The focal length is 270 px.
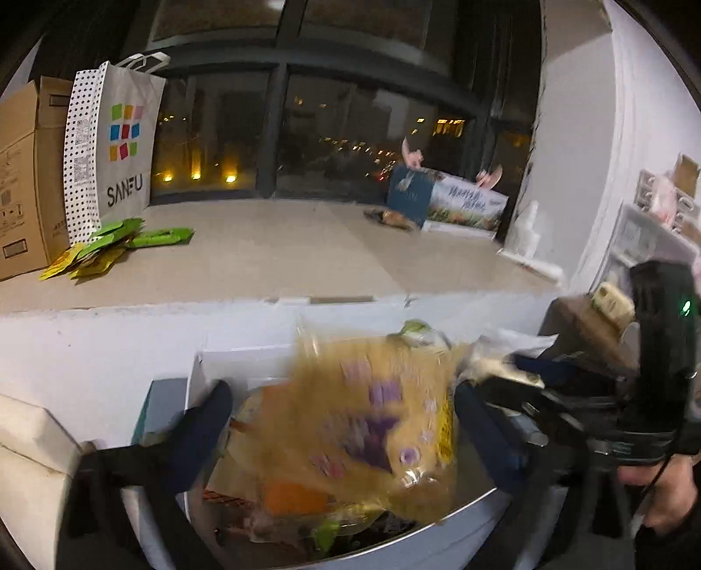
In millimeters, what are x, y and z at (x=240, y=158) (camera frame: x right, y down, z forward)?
(-310, -427, 665)

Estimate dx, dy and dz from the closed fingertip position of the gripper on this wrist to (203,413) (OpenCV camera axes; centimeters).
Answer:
(-5.2, 0.6, -4.7)

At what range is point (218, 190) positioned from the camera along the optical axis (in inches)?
27.47

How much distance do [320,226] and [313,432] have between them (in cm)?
46.3

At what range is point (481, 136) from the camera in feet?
2.506

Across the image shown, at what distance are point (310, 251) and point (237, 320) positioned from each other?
0.195 metres

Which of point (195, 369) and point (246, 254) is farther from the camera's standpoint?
point (246, 254)

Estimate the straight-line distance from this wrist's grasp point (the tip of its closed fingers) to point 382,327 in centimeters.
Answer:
26.5

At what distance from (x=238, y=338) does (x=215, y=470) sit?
0.180 metres

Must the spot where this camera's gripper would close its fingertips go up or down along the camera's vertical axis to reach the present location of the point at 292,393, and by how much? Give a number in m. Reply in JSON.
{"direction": "down", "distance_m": 0.047}

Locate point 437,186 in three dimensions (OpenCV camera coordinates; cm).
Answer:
(23.5, -29.8, 61.3)

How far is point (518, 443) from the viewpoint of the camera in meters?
0.066

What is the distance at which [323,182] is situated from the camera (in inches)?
30.81

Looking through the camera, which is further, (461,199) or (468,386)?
(461,199)

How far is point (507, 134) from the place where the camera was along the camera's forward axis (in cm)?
69.2

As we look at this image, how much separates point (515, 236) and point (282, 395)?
0.767m

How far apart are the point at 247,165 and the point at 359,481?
0.805m

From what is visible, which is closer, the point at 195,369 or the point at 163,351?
the point at 195,369

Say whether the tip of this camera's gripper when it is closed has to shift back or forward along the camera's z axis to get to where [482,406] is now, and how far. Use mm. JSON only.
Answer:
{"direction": "back", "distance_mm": 42}

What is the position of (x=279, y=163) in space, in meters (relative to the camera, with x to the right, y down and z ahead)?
(-0.198, -0.418, 0.710)

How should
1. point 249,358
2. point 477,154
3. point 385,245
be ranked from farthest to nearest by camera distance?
point 477,154, point 385,245, point 249,358

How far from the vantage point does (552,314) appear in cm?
54.8

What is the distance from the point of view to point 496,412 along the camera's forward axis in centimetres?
8.4

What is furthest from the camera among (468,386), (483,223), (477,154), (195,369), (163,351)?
(477,154)

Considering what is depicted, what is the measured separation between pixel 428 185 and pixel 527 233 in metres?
0.331

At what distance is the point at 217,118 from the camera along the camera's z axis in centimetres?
57.3

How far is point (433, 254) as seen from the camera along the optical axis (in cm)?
53.7
